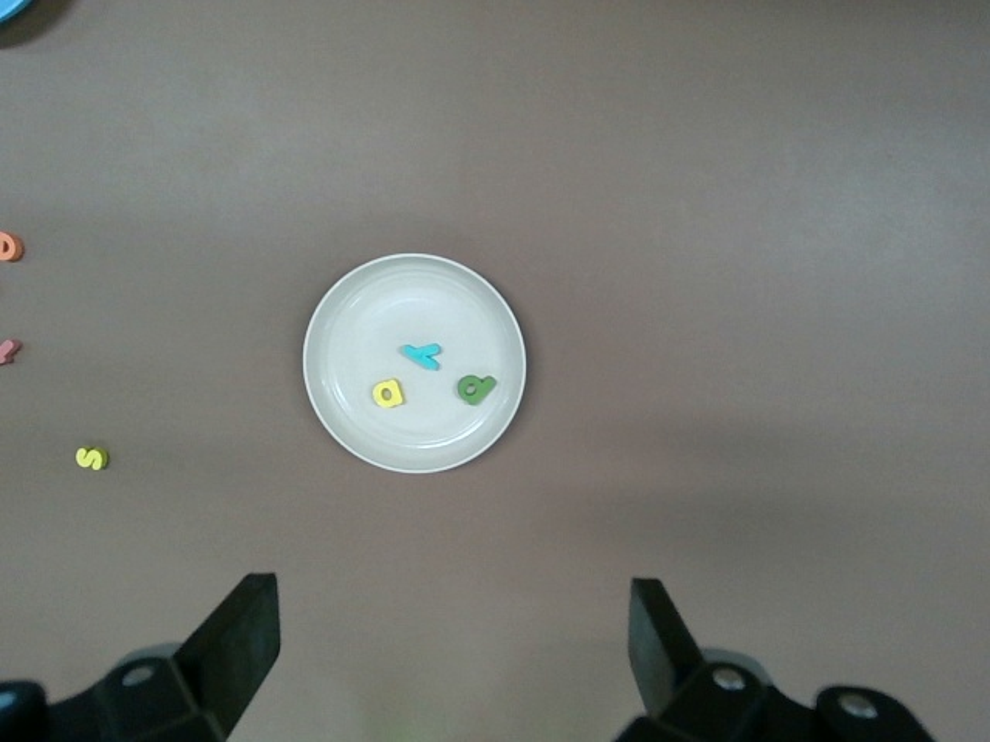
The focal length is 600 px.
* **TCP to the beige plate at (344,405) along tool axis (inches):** 15.6
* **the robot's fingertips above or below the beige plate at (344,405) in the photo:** below
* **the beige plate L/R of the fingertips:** left
